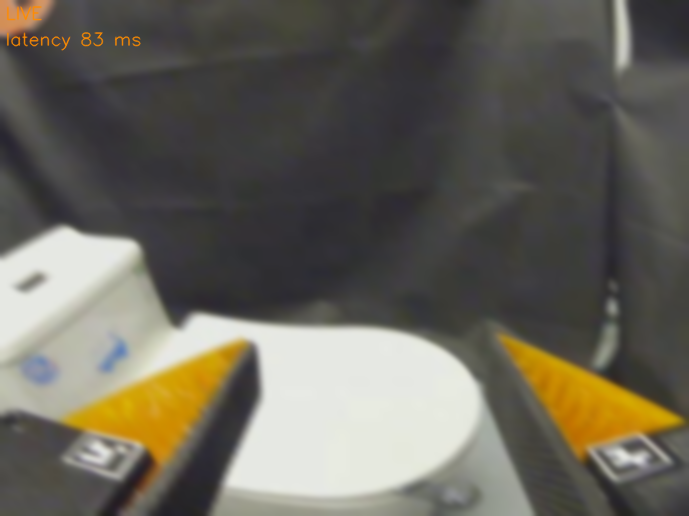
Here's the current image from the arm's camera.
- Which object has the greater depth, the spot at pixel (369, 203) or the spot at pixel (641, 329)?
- the spot at pixel (369, 203)
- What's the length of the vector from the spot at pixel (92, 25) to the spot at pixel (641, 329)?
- ~155.3 cm
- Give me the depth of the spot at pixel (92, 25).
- ~86.4 cm
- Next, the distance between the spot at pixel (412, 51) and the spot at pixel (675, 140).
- ~62.0 cm
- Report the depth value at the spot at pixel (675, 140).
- ~60.2 cm
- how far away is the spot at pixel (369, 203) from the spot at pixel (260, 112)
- ~37.3 cm
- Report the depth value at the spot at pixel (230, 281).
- ~126.1 cm
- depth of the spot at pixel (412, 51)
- ~89.0 cm
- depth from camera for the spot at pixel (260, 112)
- ~98.7 cm
